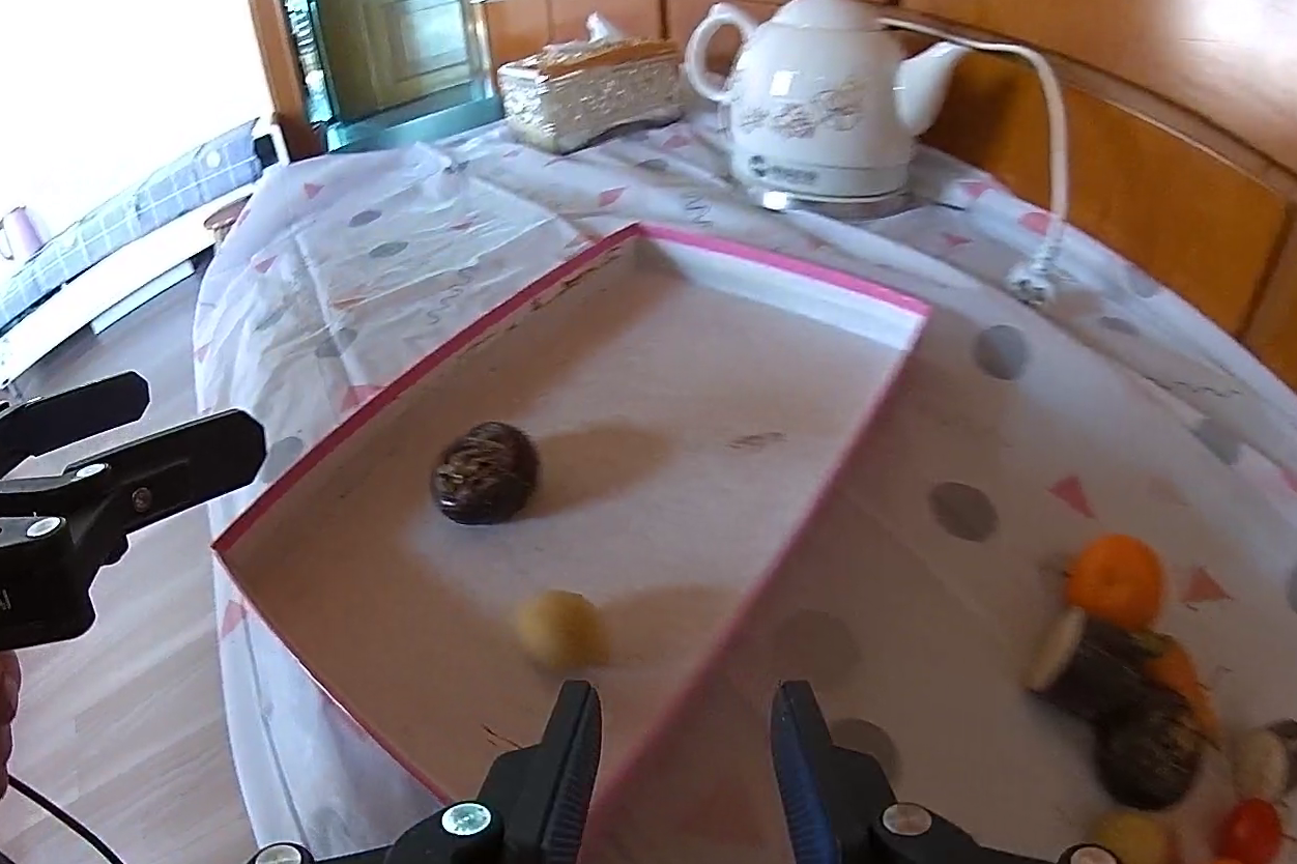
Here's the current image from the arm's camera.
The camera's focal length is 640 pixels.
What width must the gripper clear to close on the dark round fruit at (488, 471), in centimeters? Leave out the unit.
4.4

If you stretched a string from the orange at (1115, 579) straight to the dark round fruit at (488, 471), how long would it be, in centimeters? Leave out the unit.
24.0

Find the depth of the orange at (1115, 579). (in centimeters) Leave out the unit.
19.6

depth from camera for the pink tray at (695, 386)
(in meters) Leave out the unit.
0.296

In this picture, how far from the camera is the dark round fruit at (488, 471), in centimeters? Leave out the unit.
23.4

